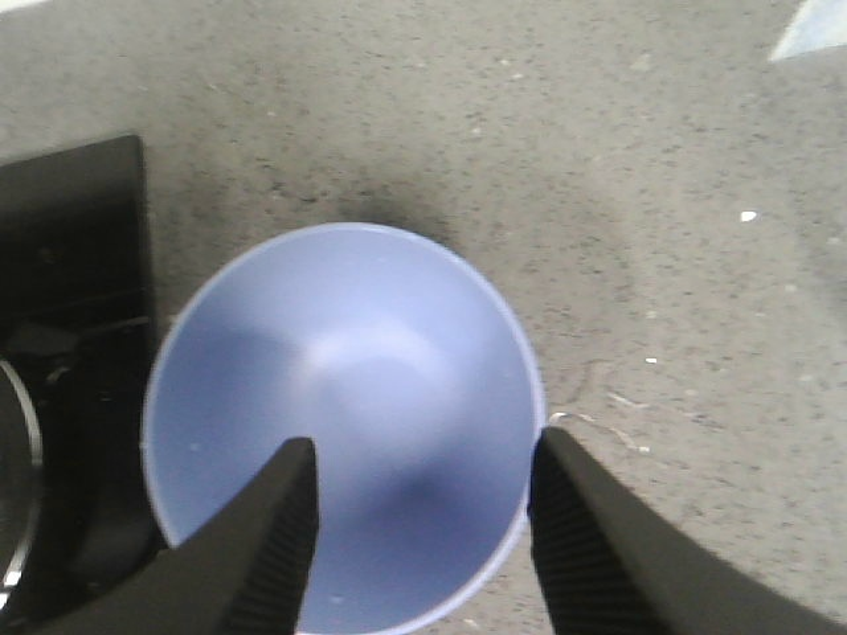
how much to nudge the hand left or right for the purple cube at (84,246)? I don't see a purple cube.
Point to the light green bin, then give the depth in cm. I'd need a view that shows the light green bin, and this one doesn't.
